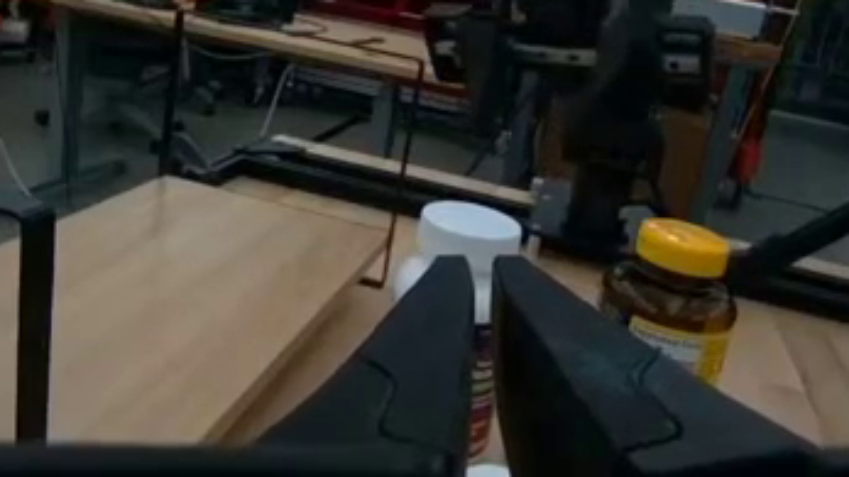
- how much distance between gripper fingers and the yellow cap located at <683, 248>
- 32.3 cm
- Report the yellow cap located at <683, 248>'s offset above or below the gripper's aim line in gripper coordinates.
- 12.5 cm down
